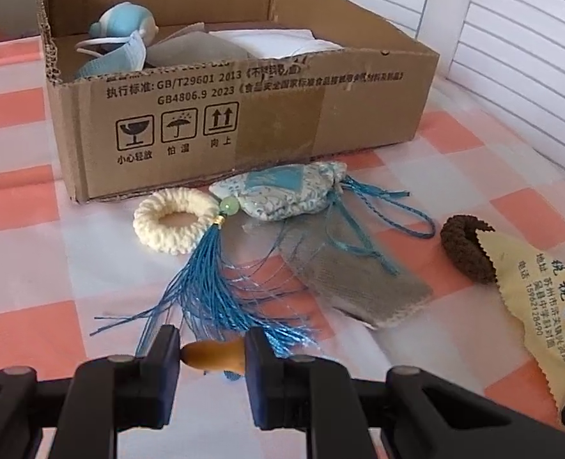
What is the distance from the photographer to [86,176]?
0.772 feet

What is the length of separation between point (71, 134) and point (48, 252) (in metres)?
0.06

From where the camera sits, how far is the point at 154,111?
0.23 metres

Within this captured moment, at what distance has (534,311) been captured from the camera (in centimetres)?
23.3

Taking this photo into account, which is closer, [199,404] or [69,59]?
[199,404]

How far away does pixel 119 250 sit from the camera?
0.23 m

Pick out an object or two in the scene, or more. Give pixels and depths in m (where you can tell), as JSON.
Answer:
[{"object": "blue patterned sachet", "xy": [283, 195], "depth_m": 0.239}, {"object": "cream knitted ring", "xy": [171, 220]}, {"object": "cardboard box", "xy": [251, 115], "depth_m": 0.261}, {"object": "grey pouch", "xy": [353, 275], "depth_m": 0.223}, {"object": "blue tassel", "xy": [219, 287], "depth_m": 0.221}]

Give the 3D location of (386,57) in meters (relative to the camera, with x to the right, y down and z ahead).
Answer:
(0.067, -0.106, 0.280)

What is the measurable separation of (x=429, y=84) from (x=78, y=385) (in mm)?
304

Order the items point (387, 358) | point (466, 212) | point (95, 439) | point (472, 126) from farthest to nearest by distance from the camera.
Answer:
point (472, 126) → point (466, 212) → point (387, 358) → point (95, 439)

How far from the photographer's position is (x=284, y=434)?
6.99 inches

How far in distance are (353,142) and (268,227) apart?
0.10 meters

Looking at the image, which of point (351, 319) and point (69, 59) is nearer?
point (351, 319)

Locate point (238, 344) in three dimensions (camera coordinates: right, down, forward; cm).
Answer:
(-1.2, 3.2, 13.0)

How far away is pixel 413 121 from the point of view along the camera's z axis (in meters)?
0.33

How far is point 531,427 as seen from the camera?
68mm

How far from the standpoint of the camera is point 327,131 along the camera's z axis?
0.30 metres

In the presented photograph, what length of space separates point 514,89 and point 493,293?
32.6cm
